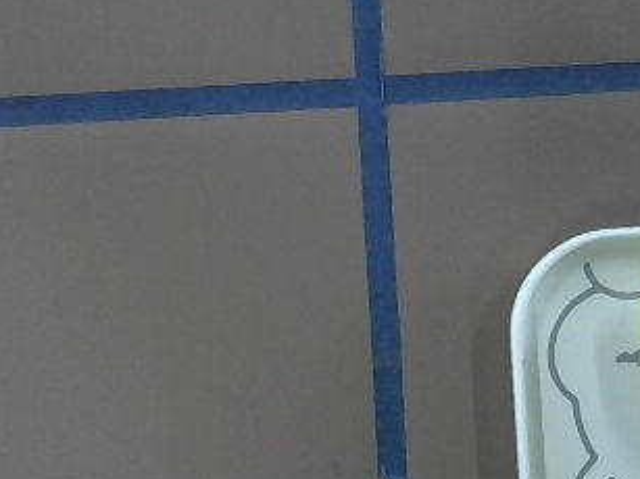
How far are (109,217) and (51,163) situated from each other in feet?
0.09

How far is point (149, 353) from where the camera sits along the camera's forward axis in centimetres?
32.6

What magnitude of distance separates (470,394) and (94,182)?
0.15 meters

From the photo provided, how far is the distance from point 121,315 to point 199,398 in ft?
0.13

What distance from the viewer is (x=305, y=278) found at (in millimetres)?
329

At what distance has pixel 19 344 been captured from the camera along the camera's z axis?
12.75 inches

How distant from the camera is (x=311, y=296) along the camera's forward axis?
1.080ft

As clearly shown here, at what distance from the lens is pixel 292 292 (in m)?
0.33

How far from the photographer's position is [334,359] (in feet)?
1.08

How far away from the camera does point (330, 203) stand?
0.33 m

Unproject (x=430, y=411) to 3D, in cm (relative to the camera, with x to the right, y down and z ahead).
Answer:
(3.8, 5.9, 33.2)

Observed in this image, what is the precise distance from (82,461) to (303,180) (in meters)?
0.12

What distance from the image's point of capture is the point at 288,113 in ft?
1.07

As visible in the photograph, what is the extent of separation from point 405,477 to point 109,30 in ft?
0.60

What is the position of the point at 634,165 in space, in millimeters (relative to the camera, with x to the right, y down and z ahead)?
(108, -25, 335)

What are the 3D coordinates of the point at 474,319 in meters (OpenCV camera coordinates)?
(0.053, 0.027, 0.333)

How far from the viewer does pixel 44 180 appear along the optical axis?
0.32 m
